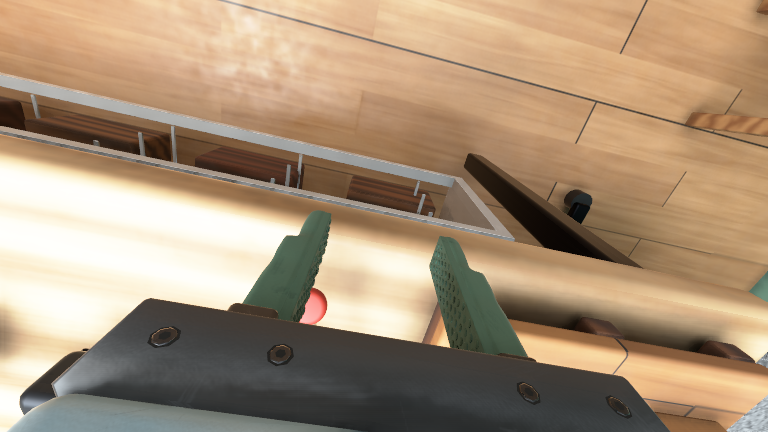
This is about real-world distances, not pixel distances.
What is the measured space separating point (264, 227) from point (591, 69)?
3.371 ft

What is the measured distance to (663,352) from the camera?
20.7 cm

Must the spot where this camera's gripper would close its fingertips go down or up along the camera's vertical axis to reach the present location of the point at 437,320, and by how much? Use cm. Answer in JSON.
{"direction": "down", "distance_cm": 6.3}

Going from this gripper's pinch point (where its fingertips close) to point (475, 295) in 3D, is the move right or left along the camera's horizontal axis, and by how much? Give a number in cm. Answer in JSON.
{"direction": "right", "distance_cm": 3.5}

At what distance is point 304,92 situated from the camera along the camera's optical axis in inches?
33.63

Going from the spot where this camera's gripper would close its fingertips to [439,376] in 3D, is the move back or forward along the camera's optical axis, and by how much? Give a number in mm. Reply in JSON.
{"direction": "back", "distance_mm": 94}

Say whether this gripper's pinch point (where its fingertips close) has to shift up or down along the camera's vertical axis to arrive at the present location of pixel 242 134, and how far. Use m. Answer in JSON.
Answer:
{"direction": "up", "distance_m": 0.223}

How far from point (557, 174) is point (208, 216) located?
1.046 m

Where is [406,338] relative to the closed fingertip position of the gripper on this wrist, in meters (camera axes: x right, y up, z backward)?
(0.020, -0.091, -0.093)

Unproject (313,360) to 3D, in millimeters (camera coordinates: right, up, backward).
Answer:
(-13, -27, -55)

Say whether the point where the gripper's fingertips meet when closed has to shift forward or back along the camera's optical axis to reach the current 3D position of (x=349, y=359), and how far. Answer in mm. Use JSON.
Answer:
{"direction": "back", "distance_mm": 95}

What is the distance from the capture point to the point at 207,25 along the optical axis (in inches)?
30.85

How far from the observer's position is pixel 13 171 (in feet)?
0.608

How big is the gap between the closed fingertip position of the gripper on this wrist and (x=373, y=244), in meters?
0.058

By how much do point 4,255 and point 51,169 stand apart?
8.4 centimetres

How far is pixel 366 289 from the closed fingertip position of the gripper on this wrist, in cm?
8.5

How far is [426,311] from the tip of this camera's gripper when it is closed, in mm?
109

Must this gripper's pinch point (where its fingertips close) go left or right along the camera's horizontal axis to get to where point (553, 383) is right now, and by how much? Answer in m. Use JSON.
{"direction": "right", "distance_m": 0.038}

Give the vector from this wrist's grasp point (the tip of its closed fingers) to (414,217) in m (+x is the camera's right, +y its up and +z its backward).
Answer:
(0.051, 0.010, -0.323)

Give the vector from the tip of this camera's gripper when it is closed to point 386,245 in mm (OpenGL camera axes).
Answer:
(3, -9, -58)
